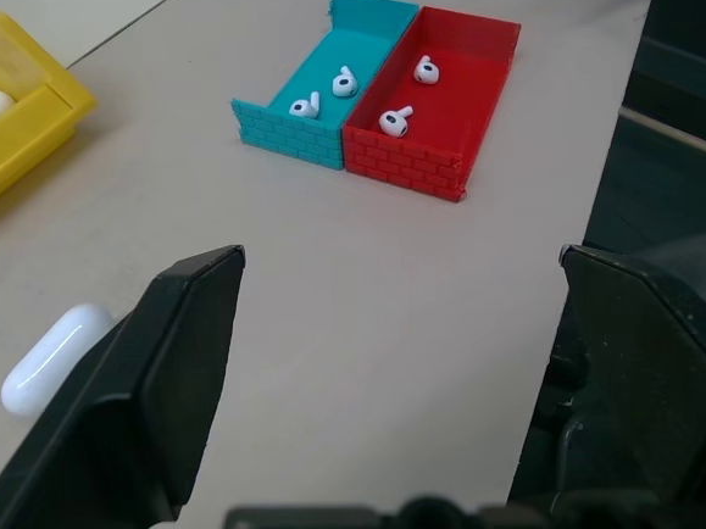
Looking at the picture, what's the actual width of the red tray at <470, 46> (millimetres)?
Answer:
78 mm
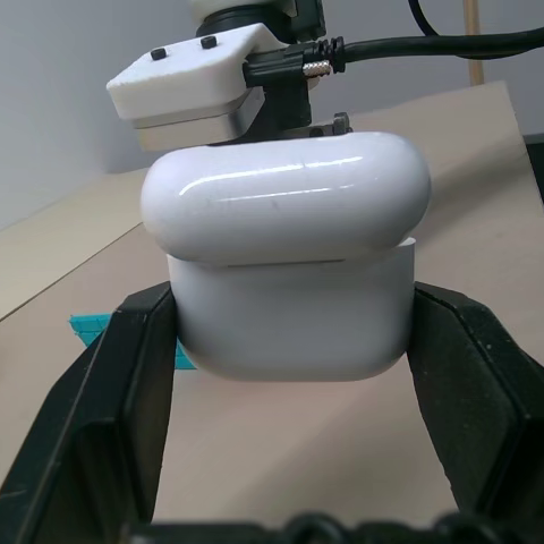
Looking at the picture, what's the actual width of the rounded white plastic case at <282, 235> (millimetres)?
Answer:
46 mm
